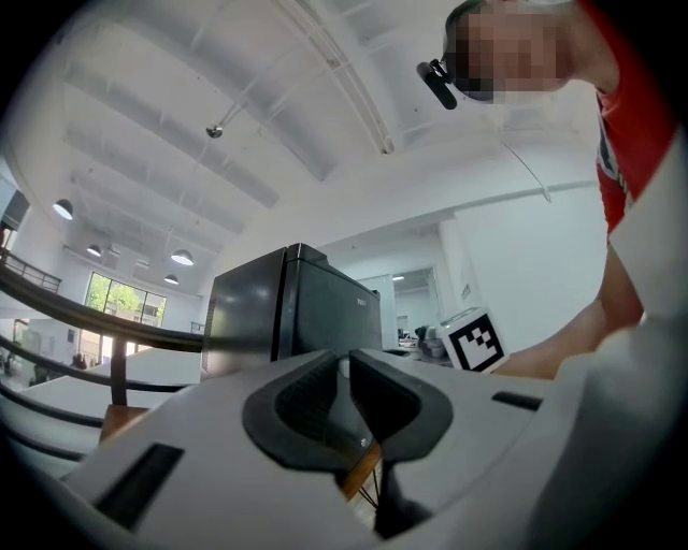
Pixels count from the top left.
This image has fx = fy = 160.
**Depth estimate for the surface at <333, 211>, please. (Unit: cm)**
Around 226.0cm

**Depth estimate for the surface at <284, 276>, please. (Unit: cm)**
Around 25.6cm

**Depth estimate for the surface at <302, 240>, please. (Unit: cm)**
Around 242.8cm

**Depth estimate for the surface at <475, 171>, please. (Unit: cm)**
Around 131.4cm

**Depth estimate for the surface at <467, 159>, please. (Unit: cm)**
Around 139.6cm

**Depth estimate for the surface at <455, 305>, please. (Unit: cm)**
Around 269.9cm

